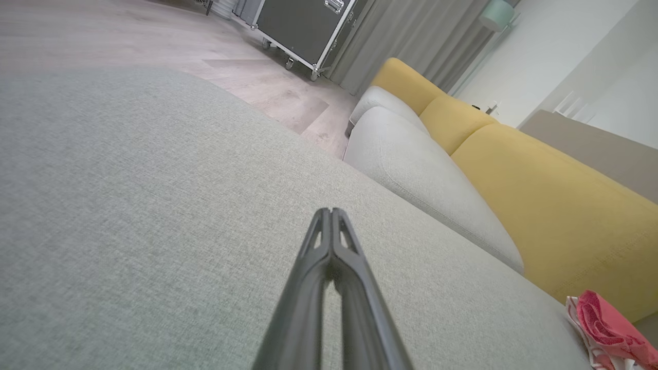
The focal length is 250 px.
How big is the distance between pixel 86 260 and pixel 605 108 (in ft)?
7.622

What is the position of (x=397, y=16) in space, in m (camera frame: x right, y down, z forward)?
(0.832, -2.174, 2.984)

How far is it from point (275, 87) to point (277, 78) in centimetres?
25.9

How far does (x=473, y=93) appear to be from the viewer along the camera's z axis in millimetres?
2586

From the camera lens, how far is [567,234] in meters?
0.718

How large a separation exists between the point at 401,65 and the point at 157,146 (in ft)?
9.341

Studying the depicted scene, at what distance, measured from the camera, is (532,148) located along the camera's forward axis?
1.067 meters

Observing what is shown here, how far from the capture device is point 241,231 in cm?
19.0

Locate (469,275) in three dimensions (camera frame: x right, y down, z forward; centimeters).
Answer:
(19.0, 10.8, 33.6)

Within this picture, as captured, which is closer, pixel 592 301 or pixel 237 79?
pixel 592 301

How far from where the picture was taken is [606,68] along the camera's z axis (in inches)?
56.46

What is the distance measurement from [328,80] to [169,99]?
3213mm

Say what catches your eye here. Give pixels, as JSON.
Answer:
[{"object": "garment", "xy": [609, 329]}]

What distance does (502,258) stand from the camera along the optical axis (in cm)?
69.0

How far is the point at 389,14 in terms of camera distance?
2.983m

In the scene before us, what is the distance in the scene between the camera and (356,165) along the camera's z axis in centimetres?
83.6

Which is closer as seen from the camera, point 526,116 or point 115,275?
point 115,275

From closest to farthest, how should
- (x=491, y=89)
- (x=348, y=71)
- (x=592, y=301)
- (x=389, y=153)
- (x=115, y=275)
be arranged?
(x=115, y=275) → (x=592, y=301) → (x=389, y=153) → (x=491, y=89) → (x=348, y=71)
